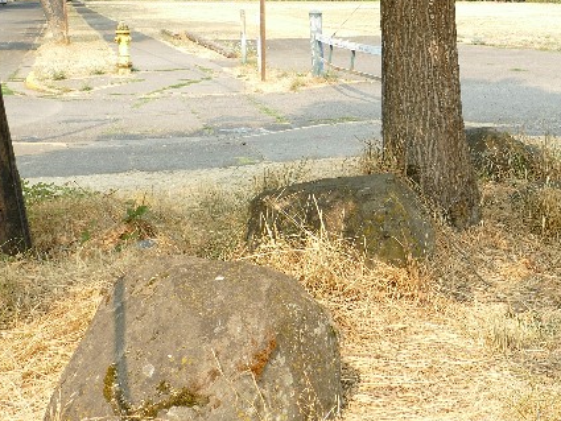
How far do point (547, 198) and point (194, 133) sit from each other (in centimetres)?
680

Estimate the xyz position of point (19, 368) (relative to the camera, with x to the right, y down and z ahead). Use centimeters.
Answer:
(-107, 65, 421)

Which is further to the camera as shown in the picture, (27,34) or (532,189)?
(27,34)

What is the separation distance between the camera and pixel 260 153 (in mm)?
10159

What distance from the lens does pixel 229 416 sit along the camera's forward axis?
3.21 meters

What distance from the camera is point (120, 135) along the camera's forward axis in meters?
12.1

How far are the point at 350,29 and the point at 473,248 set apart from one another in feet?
94.9

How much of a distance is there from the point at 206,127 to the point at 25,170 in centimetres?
320

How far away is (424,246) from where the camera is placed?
187 inches

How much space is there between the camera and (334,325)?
157 inches

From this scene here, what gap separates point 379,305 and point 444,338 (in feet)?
1.32

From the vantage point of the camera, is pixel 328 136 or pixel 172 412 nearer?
pixel 172 412

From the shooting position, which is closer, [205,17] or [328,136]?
[328,136]

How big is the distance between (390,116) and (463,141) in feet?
1.50

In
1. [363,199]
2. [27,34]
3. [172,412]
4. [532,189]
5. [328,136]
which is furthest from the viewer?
[27,34]

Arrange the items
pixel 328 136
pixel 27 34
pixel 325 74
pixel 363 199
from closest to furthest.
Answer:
pixel 363 199
pixel 328 136
pixel 325 74
pixel 27 34

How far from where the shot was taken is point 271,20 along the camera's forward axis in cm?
4044

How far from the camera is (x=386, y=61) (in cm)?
549

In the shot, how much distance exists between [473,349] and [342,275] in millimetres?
777

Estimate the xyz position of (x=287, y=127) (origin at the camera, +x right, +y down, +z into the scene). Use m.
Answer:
(0.10, -1.06, 12.21)

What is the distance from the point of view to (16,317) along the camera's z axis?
187 inches

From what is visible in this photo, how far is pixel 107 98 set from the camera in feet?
52.9

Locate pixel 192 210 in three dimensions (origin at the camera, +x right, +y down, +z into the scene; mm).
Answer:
(-579, -7, 6587)
